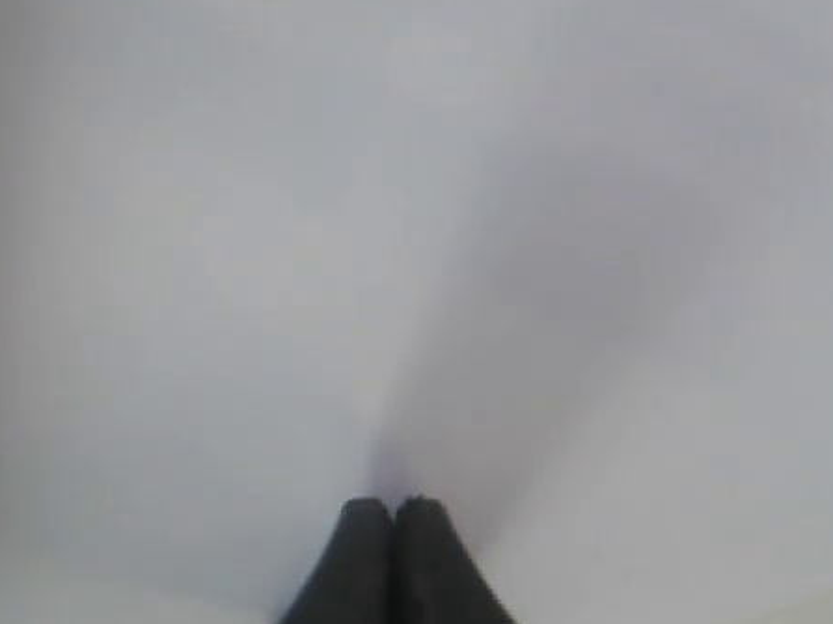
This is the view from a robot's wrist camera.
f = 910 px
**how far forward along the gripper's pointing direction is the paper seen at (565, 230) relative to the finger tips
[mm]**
21 mm

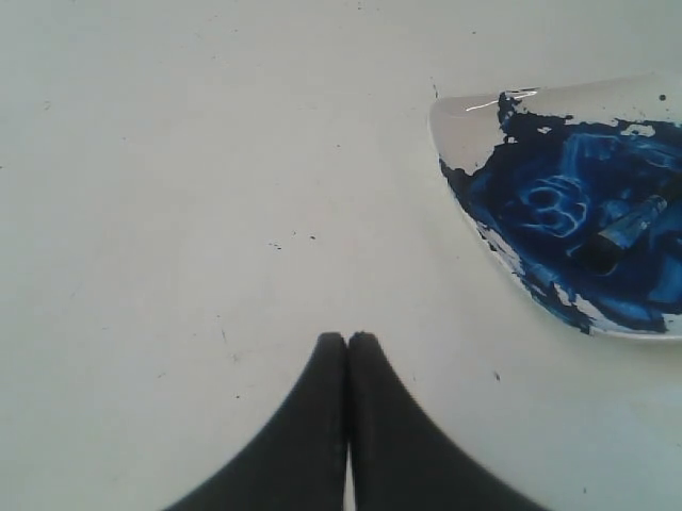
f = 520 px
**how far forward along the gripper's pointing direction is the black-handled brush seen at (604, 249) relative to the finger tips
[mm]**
192 mm

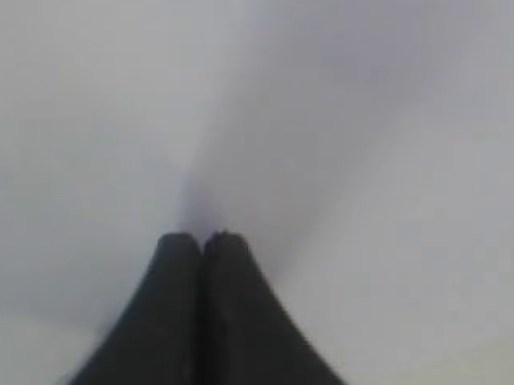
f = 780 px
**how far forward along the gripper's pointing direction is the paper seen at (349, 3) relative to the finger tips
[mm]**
21 mm

